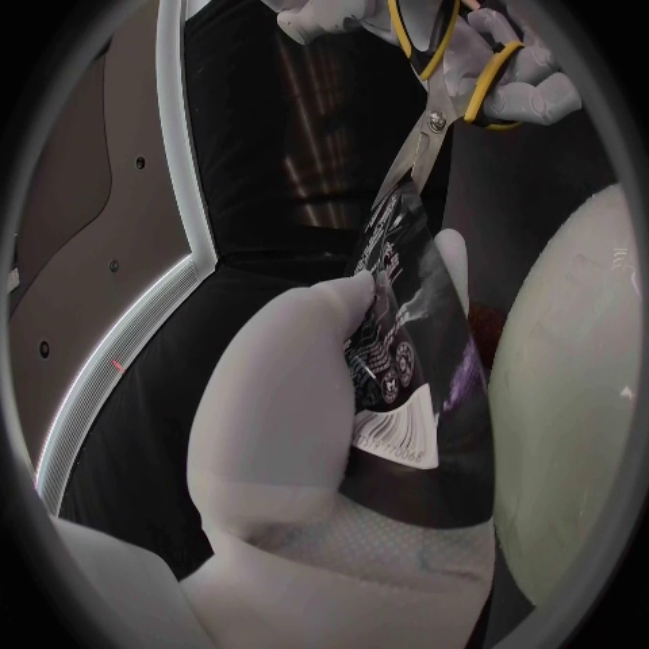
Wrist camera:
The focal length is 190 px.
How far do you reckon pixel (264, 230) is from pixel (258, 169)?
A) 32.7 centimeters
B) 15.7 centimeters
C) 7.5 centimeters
A

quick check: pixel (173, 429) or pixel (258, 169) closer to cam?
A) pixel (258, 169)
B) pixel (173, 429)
B

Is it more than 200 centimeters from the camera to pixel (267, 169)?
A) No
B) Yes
A

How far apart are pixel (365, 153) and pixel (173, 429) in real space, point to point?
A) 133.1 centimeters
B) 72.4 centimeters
A

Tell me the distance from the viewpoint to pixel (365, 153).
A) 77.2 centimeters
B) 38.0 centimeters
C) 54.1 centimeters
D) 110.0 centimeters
A

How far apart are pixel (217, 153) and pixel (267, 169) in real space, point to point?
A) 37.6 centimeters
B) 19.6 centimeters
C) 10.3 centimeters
A

